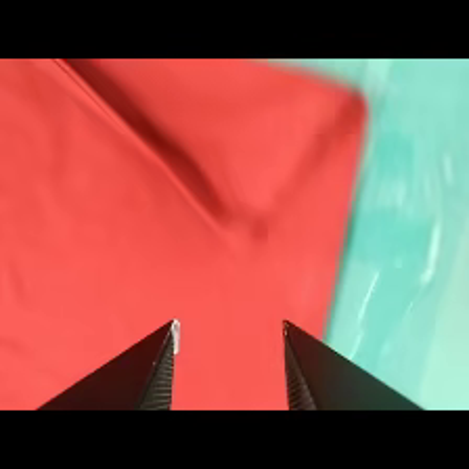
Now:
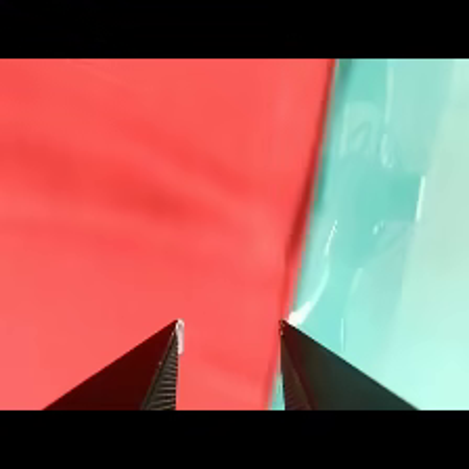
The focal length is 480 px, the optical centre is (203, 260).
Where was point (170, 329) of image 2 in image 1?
on the gripper
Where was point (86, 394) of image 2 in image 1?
on the gripper
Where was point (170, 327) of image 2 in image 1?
on the gripper
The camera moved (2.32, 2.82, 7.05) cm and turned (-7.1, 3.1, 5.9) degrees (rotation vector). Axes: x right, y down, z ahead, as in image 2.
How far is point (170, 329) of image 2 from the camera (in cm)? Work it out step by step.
Same point in image 1: it moves with the camera, so can't triangulate
Depth ~ 18.6 cm
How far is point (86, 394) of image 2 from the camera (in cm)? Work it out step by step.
Same point in image 1: it moves with the camera, so can't triangulate
Depth ~ 13.4 cm
